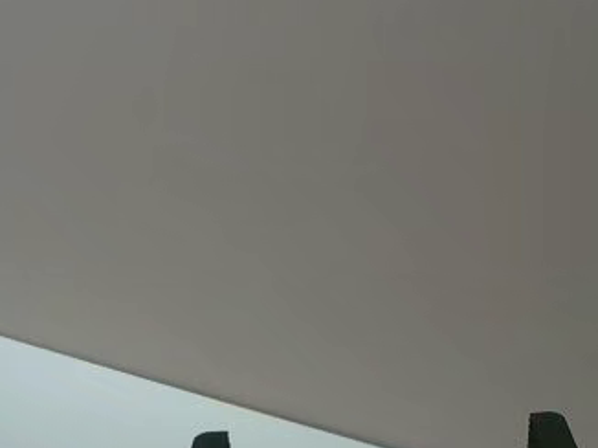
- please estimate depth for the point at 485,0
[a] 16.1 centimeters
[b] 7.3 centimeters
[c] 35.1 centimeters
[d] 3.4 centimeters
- c
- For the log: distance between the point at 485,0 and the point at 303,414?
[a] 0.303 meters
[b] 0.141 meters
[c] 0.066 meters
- a
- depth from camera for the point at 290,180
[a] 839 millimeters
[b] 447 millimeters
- b
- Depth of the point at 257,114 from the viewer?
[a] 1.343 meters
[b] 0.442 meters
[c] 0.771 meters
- b
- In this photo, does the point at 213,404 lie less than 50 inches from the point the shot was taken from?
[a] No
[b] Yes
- b
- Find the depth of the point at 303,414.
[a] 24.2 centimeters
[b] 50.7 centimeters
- b
